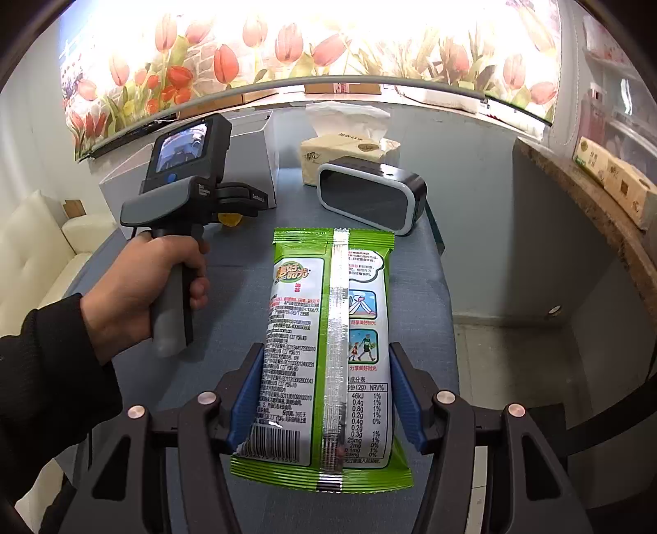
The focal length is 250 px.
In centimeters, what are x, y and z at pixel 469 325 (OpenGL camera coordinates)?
(57.4, -16.3, -86.9)

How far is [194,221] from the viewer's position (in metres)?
0.175

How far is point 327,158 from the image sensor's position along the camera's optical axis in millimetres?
338

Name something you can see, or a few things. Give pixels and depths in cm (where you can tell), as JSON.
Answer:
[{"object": "black mirror", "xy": [369, 197]}, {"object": "green snack packet", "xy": [328, 348], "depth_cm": 11.4}]

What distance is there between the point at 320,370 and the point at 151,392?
0.170m

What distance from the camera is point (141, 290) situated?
13.8 cm

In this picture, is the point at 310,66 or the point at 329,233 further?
the point at 310,66

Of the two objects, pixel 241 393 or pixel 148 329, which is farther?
pixel 148 329

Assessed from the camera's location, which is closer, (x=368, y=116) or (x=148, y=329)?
(x=148, y=329)

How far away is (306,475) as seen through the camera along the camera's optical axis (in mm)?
83

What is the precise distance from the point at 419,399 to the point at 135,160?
1.828 feet

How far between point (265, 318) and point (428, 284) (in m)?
0.162

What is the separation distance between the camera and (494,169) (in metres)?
0.451

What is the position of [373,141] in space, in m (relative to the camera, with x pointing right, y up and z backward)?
(0.072, 0.208, -0.322)

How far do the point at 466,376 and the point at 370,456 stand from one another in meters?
0.856

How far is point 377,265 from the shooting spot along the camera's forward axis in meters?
0.144

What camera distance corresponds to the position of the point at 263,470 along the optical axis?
8.4 cm

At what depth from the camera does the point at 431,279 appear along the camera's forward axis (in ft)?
0.798
